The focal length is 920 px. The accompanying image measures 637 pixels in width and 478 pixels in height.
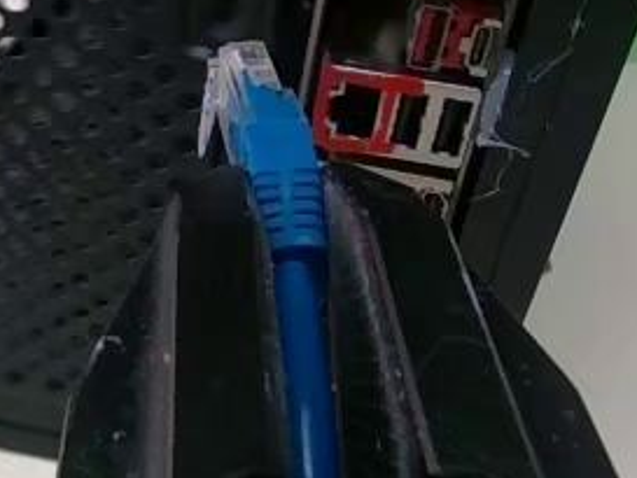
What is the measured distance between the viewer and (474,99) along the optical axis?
0.622 ft

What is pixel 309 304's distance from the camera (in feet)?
0.278

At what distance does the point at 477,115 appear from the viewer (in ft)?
0.630

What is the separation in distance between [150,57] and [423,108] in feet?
0.185

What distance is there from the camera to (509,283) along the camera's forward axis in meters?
0.219

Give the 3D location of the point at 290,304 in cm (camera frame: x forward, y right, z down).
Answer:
(8.5, -0.3, 0.6)

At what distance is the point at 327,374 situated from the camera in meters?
0.082

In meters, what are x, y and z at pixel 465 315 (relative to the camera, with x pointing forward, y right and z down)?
(0.073, 0.011, 0.006)

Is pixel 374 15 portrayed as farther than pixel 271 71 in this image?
Yes

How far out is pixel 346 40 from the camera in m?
0.182

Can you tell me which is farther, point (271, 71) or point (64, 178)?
point (64, 178)

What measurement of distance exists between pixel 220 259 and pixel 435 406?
0.066ft

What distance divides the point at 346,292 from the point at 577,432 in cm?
2.1

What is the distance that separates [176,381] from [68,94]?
0.134m

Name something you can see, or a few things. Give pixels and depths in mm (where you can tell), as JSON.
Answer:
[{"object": "blue ethernet cable", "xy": [283, 192]}, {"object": "port strip", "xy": [421, 54], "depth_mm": 184}]

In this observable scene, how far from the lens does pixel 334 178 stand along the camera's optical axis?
0.089 m

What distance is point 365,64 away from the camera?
18.5 cm
